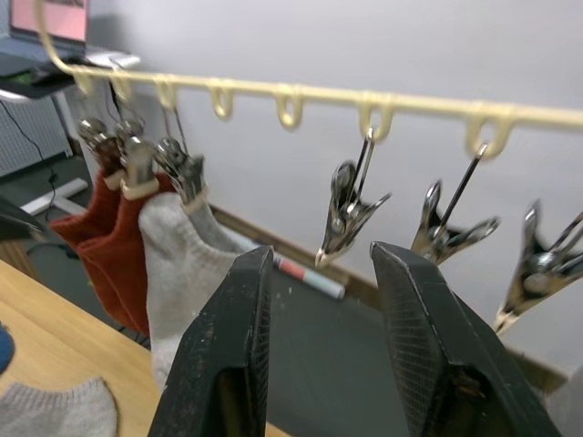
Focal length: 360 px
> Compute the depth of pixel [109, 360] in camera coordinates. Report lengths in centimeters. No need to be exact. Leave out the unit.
33
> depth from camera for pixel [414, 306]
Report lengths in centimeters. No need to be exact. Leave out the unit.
7
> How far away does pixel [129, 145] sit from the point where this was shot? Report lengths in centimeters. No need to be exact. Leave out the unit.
21
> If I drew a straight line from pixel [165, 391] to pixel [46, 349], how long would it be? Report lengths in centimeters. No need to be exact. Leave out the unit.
36
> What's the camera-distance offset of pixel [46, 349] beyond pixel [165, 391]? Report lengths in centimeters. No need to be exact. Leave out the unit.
28
